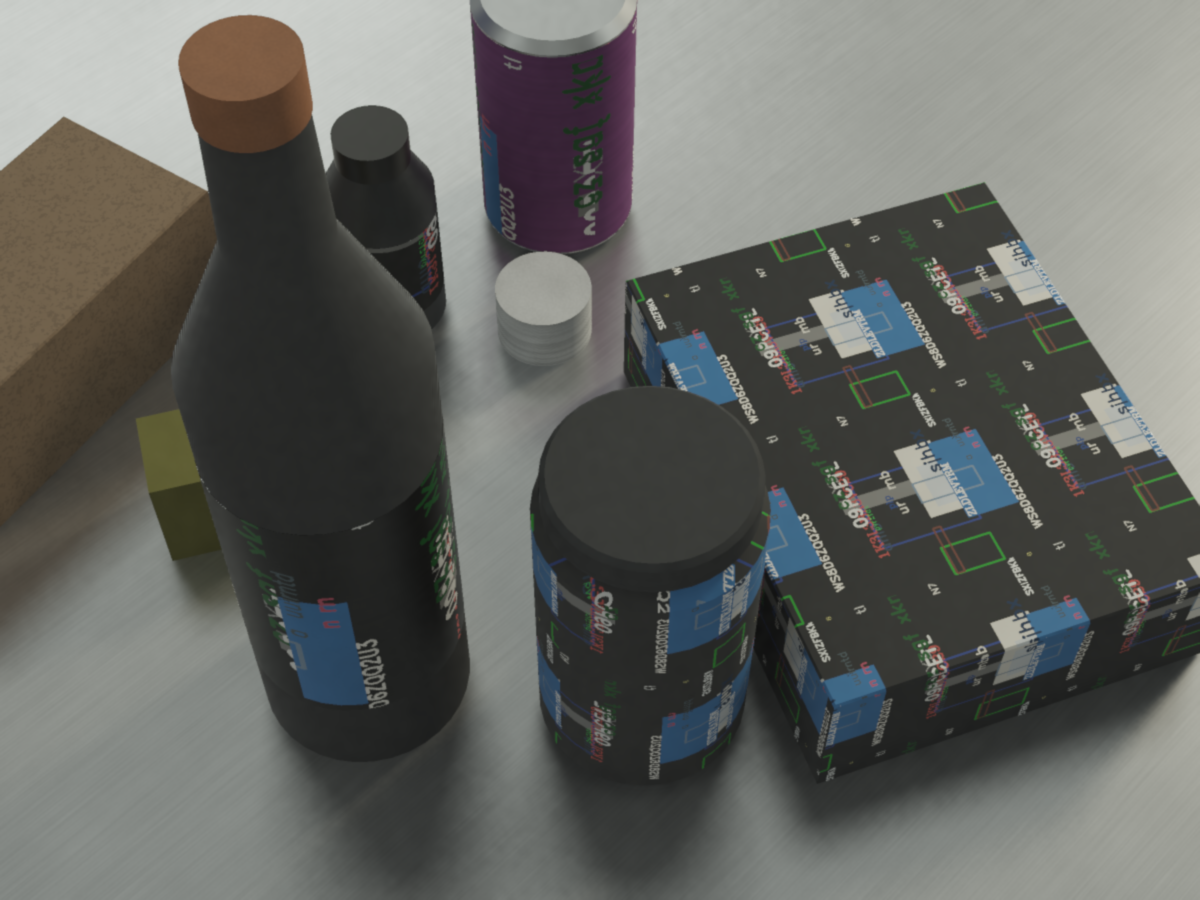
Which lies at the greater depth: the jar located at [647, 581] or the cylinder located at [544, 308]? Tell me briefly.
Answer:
That would be the cylinder.
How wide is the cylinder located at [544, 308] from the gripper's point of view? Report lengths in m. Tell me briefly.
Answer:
Around 0.039m, I'd say.
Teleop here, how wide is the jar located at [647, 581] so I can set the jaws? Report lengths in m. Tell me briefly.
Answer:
Maybe 0.072m.
